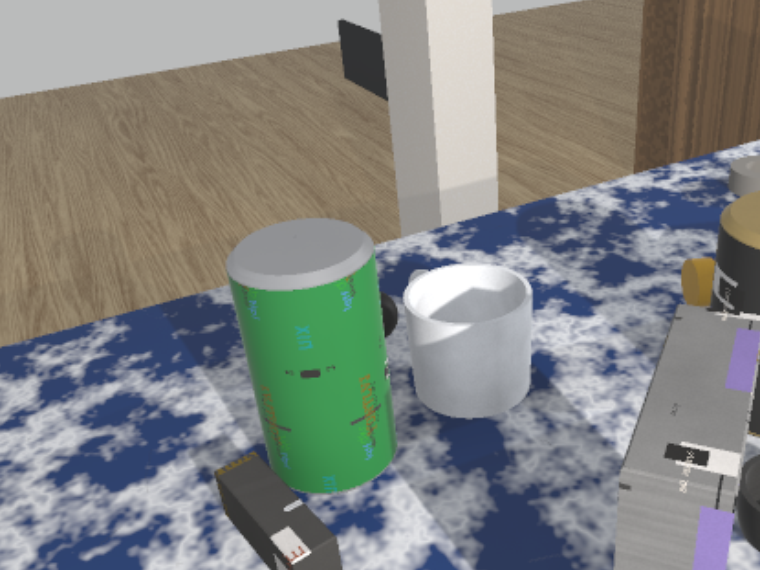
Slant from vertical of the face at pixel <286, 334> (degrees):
0
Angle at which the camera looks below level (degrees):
28
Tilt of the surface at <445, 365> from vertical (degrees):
2
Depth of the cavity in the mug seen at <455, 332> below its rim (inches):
2.2
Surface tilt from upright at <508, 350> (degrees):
2
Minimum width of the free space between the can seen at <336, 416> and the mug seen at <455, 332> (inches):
1.0
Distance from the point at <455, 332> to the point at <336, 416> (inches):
3.1
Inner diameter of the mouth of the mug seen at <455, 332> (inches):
2.5
